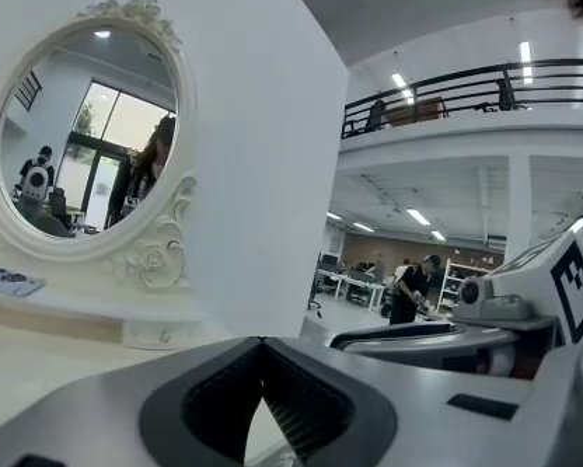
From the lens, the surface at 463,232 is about 5018 millimeters away.
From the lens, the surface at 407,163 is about 2606 millimeters away.
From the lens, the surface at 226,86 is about 534 millimeters away.
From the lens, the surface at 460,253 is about 5016 millimeters away.
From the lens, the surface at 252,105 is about 610 millimeters away.
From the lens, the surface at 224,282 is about 614 millimeters away.
